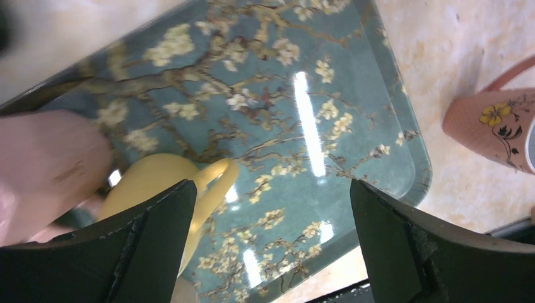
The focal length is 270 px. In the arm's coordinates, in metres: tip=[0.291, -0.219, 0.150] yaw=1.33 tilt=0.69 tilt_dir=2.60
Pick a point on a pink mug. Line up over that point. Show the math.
Pink mug: at (489, 119)
Going straight down, the gripper lands at: (241, 143)
Offset right in the image ≈ 0.234 m
Offset up in the image ≈ 0.024 m
Image right, in the arm's axes = (cos(yaw), sin(yaw)) = (cos(1.33), sin(1.33)) = (0.238, 0.971)
Image up, in the arm's axes = (-sin(yaw), cos(yaw)) = (-0.971, 0.238)
Move = offset right · image right + offset up · image up = 0.234 · (0.238, 0.971) + 0.024 · (-0.971, 0.238) = (0.032, 0.233) m
Goal = tip + move = (0.291, -0.219) + (0.032, 0.233) = (0.323, 0.014) m
Length of the move = √(0.032² + 0.233²) = 0.235 m
Lined up before moving (within 0.02 m)? 0.235 ≥ 0.02, so no
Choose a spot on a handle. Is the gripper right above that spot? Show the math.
Handle: at (223, 168)
Going straight down, the gripper lands at: (241, 143)
Offset right in the image ≈ -0.020 m
Offset up in the image ≈ -0.014 m
Image right, in the arm's axes = (cos(yaw), sin(yaw)) = (cos(1.33), sin(1.33)) = (0.238, 0.971)
Image up, in the arm's axes = (-sin(yaw), cos(yaw)) = (-0.971, 0.238)
Move = offset right · image right + offset up · image up = -0.020 · (0.238, 0.971) + (-0.014) · (-0.971, 0.238) = (0.009, -0.023) m
Goal = tip + move = (0.291, -0.219) + (0.009, -0.023) = (0.300, -0.242) m
Length of the move = √(0.009² + (-0.023)²) = 0.025 m
Lined up (within 0.02 m)? 0.025 ≥ 0.02, so no
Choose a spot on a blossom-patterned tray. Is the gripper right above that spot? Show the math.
Blossom-patterned tray: at (257, 81)
Going straight down, the gripper lands at: (241, 143)
Offset right in the image ≈ 0.017 m
Offset up in the image ≈ 0.060 m
Image right, in the arm's axes = (cos(yaw), sin(yaw)) = (cos(1.33), sin(1.33)) = (0.238, 0.971)
Image up, in the arm's axes = (-sin(yaw), cos(yaw)) = (-0.971, 0.238)
Move = offset right · image right + offset up · image up = 0.017 · (0.238, 0.971) + 0.060 · (-0.971, 0.238) = (-0.054, 0.031) m
Goal = tip + move = (0.291, -0.219) + (-0.054, 0.031) = (0.237, -0.188) m
Length of the move = √((-0.054)² + 0.031²) = 0.062 m
Lined up (within 0.02 m)? 0.062 ≥ 0.02, so no
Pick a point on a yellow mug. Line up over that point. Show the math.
Yellow mug: at (160, 170)
Going straight down, the gripper lands at: (241, 143)
Offset right in the image ≈ -0.073 m
Offset up in the image ≈ -0.014 m
Image right, in the arm's axes = (cos(yaw), sin(yaw)) = (cos(1.33), sin(1.33)) = (0.238, 0.971)
Image up, in the arm's axes = (-sin(yaw), cos(yaw)) = (-0.971, 0.238)
Move = offset right · image right + offset up · image up = -0.073 · (0.238, 0.971) + (-0.014) · (-0.971, 0.238) = (-0.004, -0.074) m
Goal = tip + move = (0.291, -0.219) + (-0.004, -0.074) = (0.287, -0.293) m
Length of the move = √((-0.004)² + (-0.074)²) = 0.074 m
Lined up before moving (within 0.02 m)? 0.074 ≥ 0.02, so no
